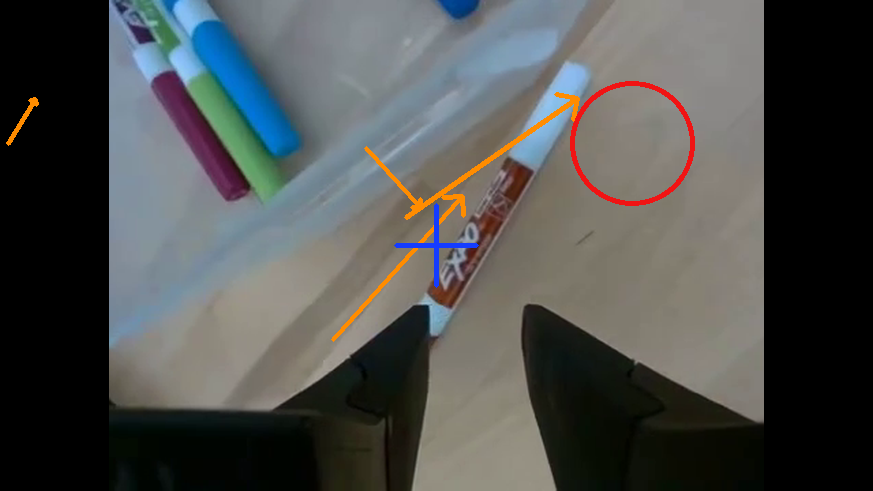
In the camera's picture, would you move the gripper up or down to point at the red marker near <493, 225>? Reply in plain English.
Shift up.

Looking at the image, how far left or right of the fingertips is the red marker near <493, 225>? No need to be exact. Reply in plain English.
Looks like 1 centimeter to the right.

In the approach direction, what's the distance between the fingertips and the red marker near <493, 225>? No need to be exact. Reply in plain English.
3 centimeters along the approach axis.

